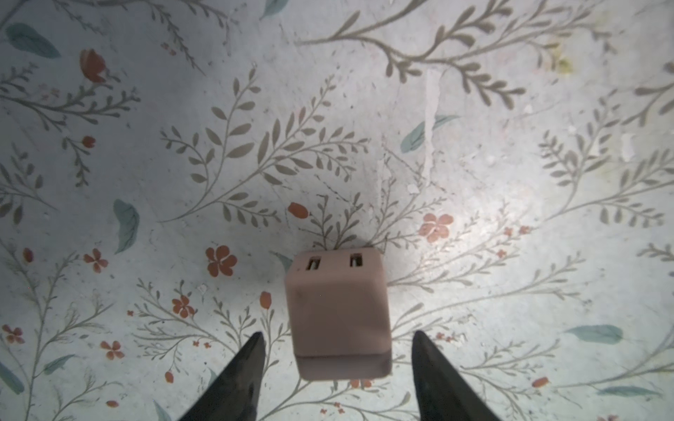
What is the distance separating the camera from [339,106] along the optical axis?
0.096 metres

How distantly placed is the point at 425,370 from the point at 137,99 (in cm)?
15.1

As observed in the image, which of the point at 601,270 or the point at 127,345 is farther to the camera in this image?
the point at 127,345

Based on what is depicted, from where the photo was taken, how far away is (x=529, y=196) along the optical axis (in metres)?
0.100

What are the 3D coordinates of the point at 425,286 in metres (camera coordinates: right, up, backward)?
(0.043, -0.034, -0.114)

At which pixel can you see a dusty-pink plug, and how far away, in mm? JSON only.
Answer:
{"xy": [337, 313], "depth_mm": 92}

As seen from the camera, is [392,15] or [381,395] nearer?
[392,15]

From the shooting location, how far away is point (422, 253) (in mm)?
110

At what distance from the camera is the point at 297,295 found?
0.092 m

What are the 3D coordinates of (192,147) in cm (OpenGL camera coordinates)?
(-6.4, 2.6, -10.5)

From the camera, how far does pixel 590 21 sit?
8.3 centimetres

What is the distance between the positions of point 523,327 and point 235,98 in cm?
16.6

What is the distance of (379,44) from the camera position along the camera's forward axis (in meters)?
0.090

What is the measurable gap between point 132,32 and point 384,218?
0.125 meters

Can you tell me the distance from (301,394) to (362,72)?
160 millimetres

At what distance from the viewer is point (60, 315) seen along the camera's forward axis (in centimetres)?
13.5

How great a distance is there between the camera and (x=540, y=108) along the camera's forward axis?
91 millimetres

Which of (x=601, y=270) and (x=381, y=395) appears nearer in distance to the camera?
(x=601, y=270)
